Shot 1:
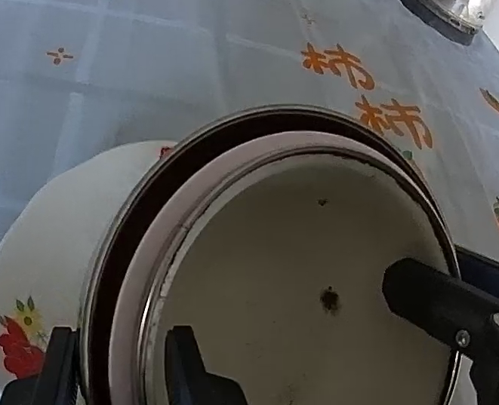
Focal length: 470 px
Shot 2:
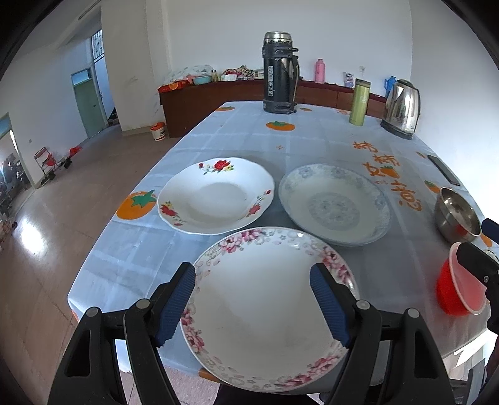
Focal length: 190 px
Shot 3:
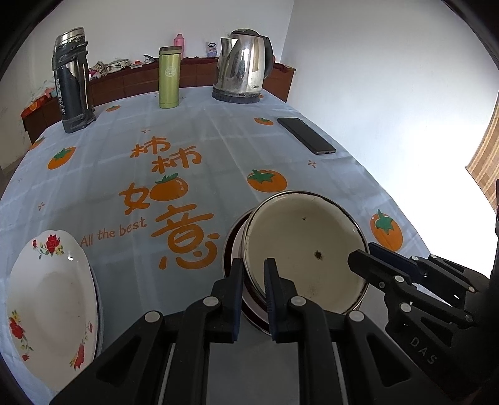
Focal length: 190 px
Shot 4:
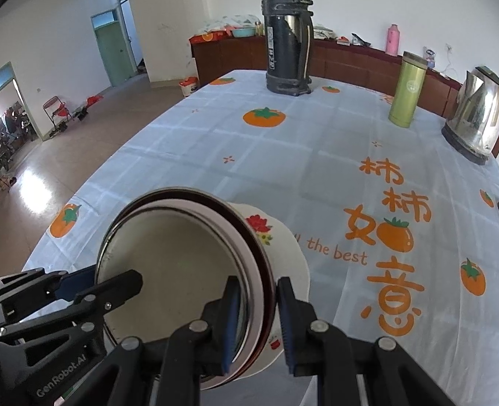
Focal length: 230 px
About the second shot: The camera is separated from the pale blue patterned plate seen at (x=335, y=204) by 27.9 centimeters.
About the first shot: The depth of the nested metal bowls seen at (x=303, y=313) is 14.7 centimeters.
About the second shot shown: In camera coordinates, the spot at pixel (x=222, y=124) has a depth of 56.8 centimeters.
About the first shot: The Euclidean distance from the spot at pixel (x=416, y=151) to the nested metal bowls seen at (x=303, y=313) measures 28.6 centimeters.
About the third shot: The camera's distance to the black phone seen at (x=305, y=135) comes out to 41.1 centimeters.
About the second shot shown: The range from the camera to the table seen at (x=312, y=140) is 45.8 centimeters.
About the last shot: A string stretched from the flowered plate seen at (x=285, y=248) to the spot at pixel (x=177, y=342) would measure 14.9 centimeters.
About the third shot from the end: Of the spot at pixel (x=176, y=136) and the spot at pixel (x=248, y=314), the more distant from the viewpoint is the spot at pixel (x=176, y=136).
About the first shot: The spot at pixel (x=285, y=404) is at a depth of 14.2 centimeters.
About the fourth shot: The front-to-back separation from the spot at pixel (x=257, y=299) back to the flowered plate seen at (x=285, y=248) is 9.8 centimeters.
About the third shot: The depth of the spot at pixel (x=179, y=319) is 7.1 centimeters.
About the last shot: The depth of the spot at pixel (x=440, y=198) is 27.2 centimeters.
